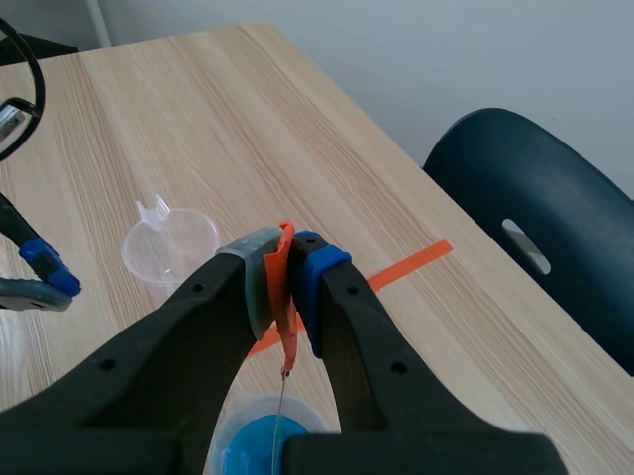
- Give me the depth of the spot at pixel (184,184). In cm, please. Tell me briefly.
- Around 54.0 cm.
- Tell me which of the spot at pixel (612,35) and the spot at pixel (605,423) sits nearer to the lens. Answer in a sentence.
- That would be the spot at pixel (605,423).
- Is the spot at pixel (384,191) farther from the camera than the spot at pixel (97,258)?
- Yes
